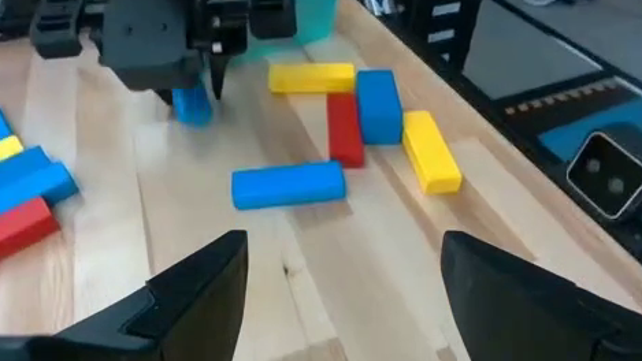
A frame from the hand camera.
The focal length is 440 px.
The spot at pixel <575, 41> has a depth from the camera of 202.1 cm.
The real-world distance between the spot at pixel <575, 41> and the spot at pixel <449, 99> is approximately 202.2 cm.
From where the picture was taken, the spot at pixel <511, 73> is about 184.9 cm away.
The distance separating the spot at pixel <89, 92> and the spot at pixel <626, 315> is roughly 43.1 cm.
